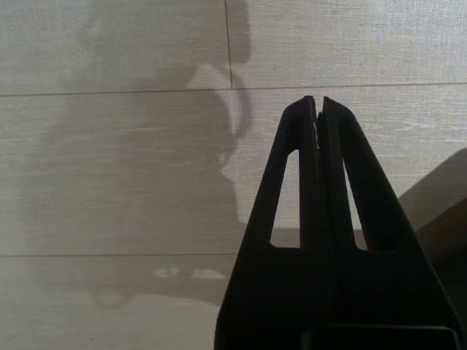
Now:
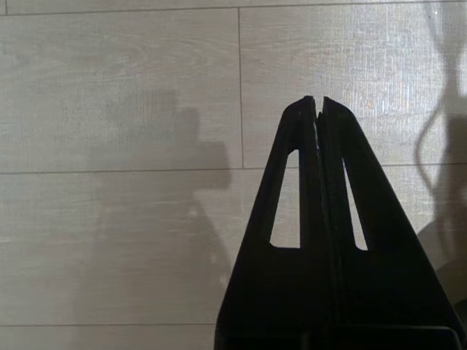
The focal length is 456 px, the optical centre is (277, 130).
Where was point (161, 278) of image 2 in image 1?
[144, 211]
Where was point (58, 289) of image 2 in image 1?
[31, 222]
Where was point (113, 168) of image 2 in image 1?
[70, 90]
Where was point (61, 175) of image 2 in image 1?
[8, 99]
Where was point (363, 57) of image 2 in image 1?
out of view
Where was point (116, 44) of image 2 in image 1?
out of view
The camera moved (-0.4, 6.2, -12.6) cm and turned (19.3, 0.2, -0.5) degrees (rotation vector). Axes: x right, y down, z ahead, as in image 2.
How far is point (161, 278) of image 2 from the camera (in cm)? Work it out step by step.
Match in image 1: (144, 211)
Lens distortion: small
Corrected for the turn = (144, 211) rotated by (-19.3, -0.2, 0.5) degrees = (123, 385)
Shift in y = 385 - 278 = 107 px
Pixels from centre = 385 - 130 = 255 px
Depth = (focal length × move down - pixels from centre × move ahead) / shift = (456 × 6.2 - 255 × (-12.6)) / 107 = (2827.2 - (-3213)) / 107 = 6040.2 / 107 = 56.5 cm
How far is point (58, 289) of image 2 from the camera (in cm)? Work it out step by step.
Match in image 1: (31, 222)
Lens distortion: small
Corrected for the turn = (31, 222) rotated by (-19.3, -0.2, 0.5) degrees = (-7, 399)
Shift in y = 399 - 289 = 110 px
Pixels from centre = 399 - 130 = 269 px
Depth = (focal length × move down - pixels from centre × move ahead) / shift = (456 × 6.2 - 269 × (-12.6)) / 110 = (2827.2 - (-3389.4)) / 110 = 6216.6 / 110 = 56.5 cm
